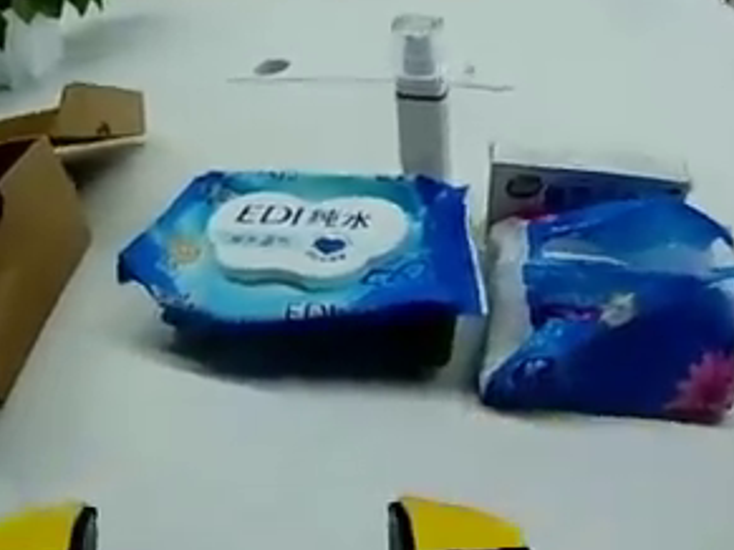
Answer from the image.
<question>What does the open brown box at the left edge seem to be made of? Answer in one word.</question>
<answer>Cardboard</answer>
<question>Estimate the distance from the camera to the blue wipes pack @ (314, 256). I need it in millimetres.</question>
<answer>264 mm</answer>
<question>The pump bottle @ (422, 97) and the blue soft pack @ (616, 306): which of them is farther from the lens?</question>
<answer>the pump bottle</answer>
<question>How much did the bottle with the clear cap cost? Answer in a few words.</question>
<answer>Can't tell from the photo</answer>
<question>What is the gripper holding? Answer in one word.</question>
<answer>Nothing</answer>
<question>Is the point at (568, 442) in front of the small carton @ (583, 182), as seen from the camera? Answer yes or no.</question>
<answer>yes</answer>
<question>Guess how far the point at (258, 440) is from the lens. I need it in millimetres.</question>
<answer>236 mm</answer>
